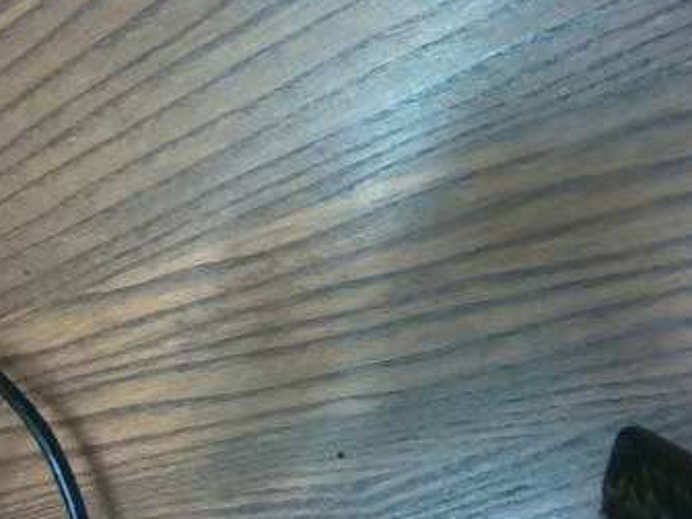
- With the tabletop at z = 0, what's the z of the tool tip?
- 3.2 in
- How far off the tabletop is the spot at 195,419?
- 0.0 in
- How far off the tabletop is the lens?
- 6.6 in
